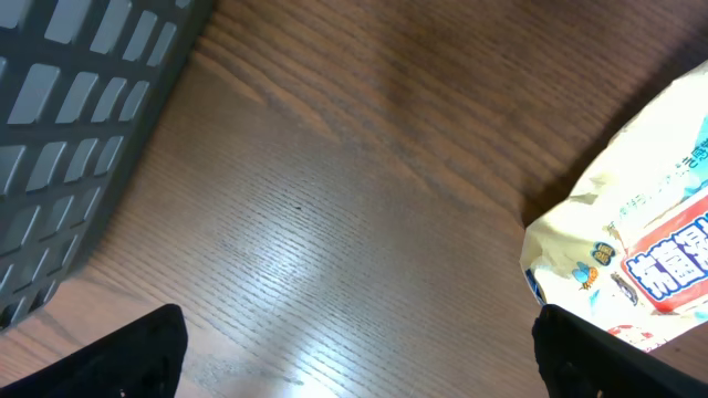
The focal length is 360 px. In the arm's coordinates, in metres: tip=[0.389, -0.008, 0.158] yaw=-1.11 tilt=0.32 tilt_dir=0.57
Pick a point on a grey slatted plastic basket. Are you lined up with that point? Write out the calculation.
Grey slatted plastic basket: pixel (94, 53)
Where the gripper would land: (363, 215)
Offset right in the picture: about -0.115 m
Offset up in the picture: about 0.087 m
Picture right, in the arm's axes = (cos(yaw), sin(yaw)) = (cos(-1.11), sin(-1.11)) = (0.445, -0.896)
Picture up, in the arm's axes = (-sin(yaw), cos(yaw)) = (0.896, 0.445)
Move = offset right * picture right + offset up * picture up = -0.115 * (0.445, -0.896) + 0.087 * (0.896, 0.445) = (0.027, 0.142) m
Goal = tip + move = (0.389, -0.008) + (0.027, 0.142) = (0.416, 0.134) m
Distance to move = sqrt(0.027^2 + 0.142^2) = 0.145 m
Lined up (within 0.02 m)? 0.145 >= 0.02, so no
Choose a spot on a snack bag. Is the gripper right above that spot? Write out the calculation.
Snack bag: pixel (615, 250)
Where the gripper would land: (363, 215)
Offset right in the picture: about 0.156 m
Offset up in the picture: about -0.013 m
Picture right, in the arm's axes = (cos(yaw), sin(yaw)) = (cos(-1.11), sin(-1.11)) = (0.445, -0.896)
Picture up, in the arm's axes = (-sin(yaw), cos(yaw)) = (0.896, 0.445)
Move = offset right * picture right + offset up * picture up = 0.156 * (0.445, -0.896) + (-0.013) * (0.896, 0.445) = (0.058, -0.146) m
Goal = tip + move = (0.389, -0.008) + (0.058, -0.146) = (0.447, -0.154) m
Distance to move = sqrt(0.058^2 + (-0.146)^2) = 0.157 m
Lined up (within 0.02 m)? 0.157 >= 0.02, so no
